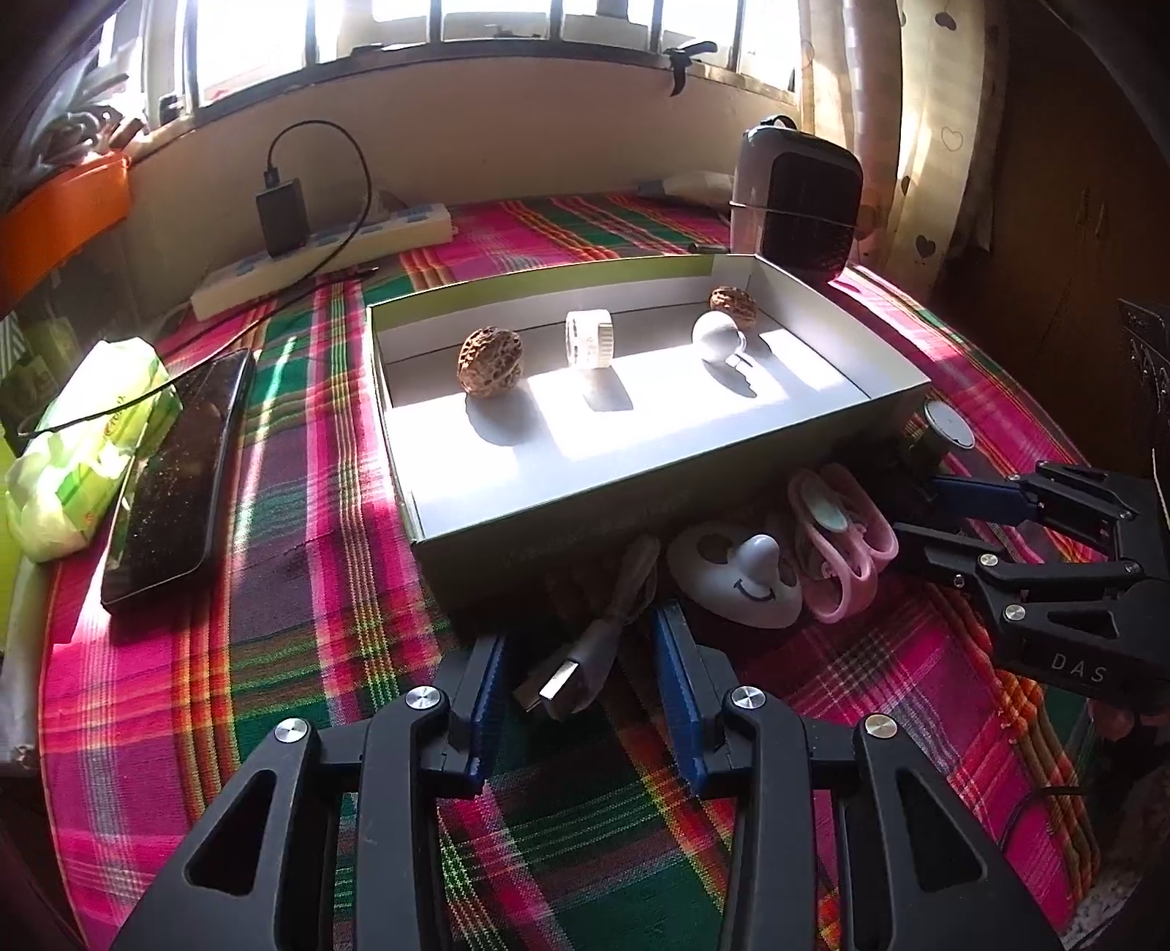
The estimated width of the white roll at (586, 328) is 21 millimeters.
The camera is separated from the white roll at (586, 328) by 188 millimeters.
